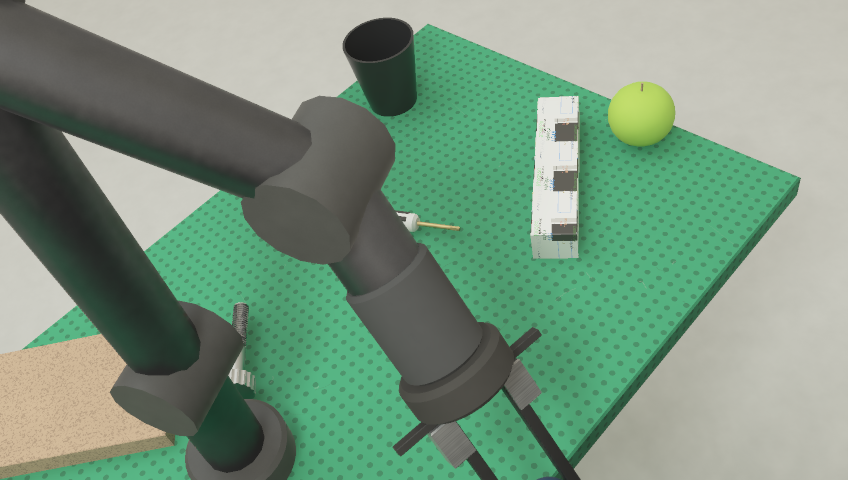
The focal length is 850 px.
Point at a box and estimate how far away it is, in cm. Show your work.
Location: (556, 179)
Endpoints: (534, 177), (578, 177)
Span in pixels = 578 - 534 = 44 px
Real span ≈ 4.5 cm
Depth = focal length × real span / span in pixels = 850 × 4.5 / 44 = 86.9 cm
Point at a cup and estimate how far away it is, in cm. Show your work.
Location: (390, 74)
Endpoints: (368, 21), (410, 107)
Span in pixels = √((410 - 368)² + (107 - 21)²) = 96 px
Real span ≈ 11.4 cm
Depth = focal length × real span / span in pixels = 850 × 11.4 / 96 = 100.9 cm
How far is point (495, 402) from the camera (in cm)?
76.4
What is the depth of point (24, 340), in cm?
192.1
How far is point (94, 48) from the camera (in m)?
0.433
